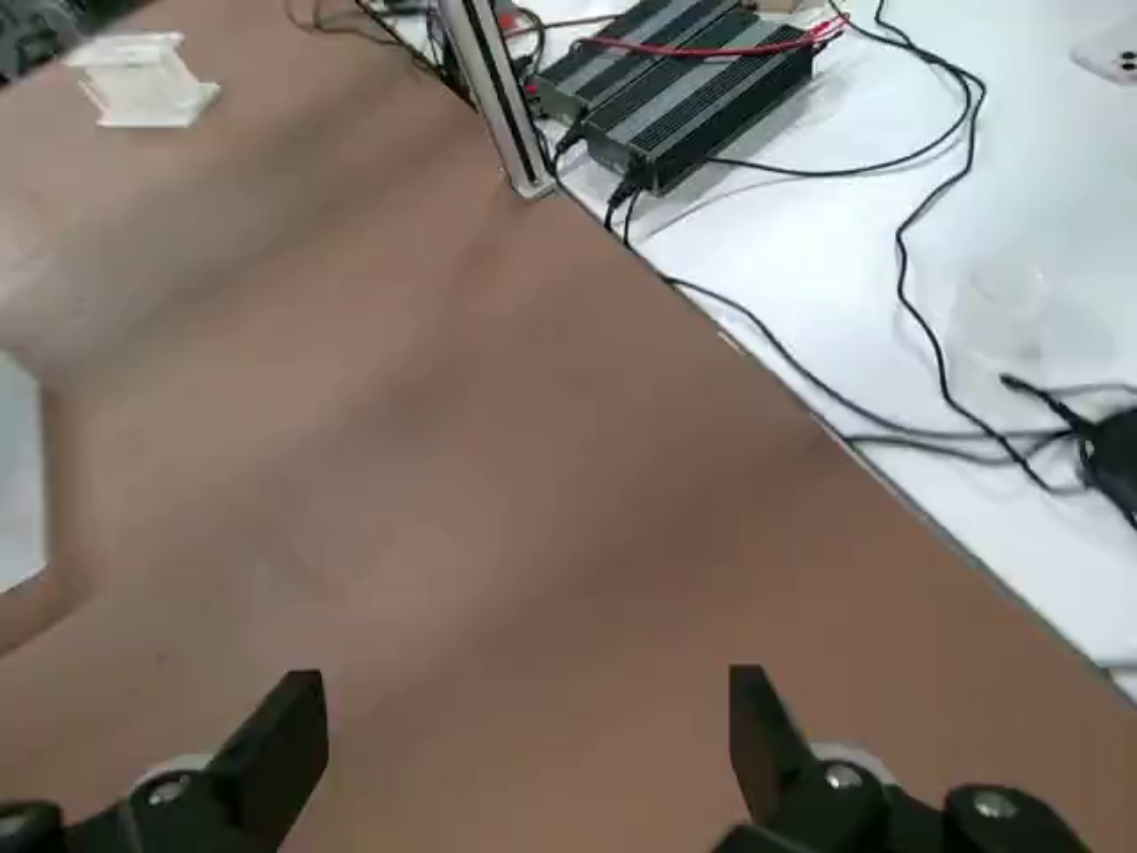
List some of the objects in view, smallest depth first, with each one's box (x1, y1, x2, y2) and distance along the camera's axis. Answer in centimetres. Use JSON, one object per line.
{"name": "black cable", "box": [842, 430, 1089, 494], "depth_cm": 50.2}
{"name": "clear plastic cup", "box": [947, 251, 1054, 414], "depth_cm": 51.6}
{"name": "black metal power supply", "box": [583, 9, 815, 194], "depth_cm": 72.0}
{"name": "black metal power supply", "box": [533, 0, 737, 124], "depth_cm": 80.2}
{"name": "black cable", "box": [515, 5, 547, 87], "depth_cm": 94.4}
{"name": "white plastic stand", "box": [64, 32, 220, 128], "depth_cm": 110.3}

